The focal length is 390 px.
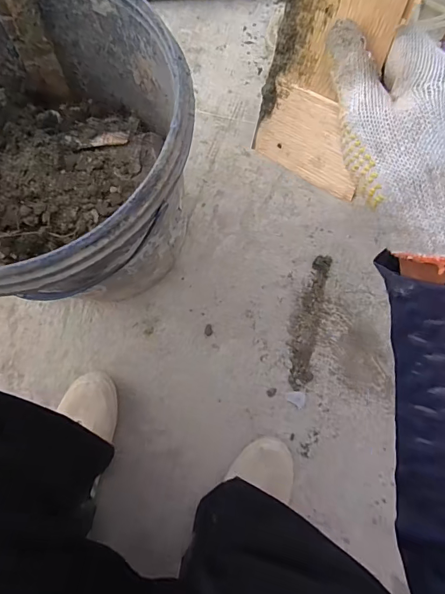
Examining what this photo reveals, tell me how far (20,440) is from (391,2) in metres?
0.486

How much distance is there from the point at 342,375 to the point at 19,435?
453mm

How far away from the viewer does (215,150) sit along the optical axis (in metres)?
0.680

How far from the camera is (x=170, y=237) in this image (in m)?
0.515

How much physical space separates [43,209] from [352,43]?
35.5 cm

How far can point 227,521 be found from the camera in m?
0.531

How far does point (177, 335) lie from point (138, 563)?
301 mm

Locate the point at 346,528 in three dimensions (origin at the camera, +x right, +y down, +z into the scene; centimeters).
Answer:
(17.7, 31.8, 63.1)

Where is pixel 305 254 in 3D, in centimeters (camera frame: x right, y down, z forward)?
(14.3, -7.8, 66.6)

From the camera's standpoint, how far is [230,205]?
671 millimetres

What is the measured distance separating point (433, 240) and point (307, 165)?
11.4 cm

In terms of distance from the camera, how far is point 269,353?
2.124ft

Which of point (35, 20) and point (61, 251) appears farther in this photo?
point (35, 20)

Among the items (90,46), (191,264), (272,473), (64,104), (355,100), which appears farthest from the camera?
(191,264)

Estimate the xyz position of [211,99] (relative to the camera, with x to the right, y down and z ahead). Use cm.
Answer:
(-2.1, -37.9, 68.7)

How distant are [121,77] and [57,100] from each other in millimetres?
104

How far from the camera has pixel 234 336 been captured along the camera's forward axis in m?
0.648

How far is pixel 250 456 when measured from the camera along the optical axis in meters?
0.607

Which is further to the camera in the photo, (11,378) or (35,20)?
(11,378)

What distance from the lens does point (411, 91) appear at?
20.2cm

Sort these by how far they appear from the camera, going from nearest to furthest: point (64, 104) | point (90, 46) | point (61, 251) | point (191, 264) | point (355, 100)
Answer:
point (355, 100)
point (61, 251)
point (90, 46)
point (64, 104)
point (191, 264)

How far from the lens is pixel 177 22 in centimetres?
69.4
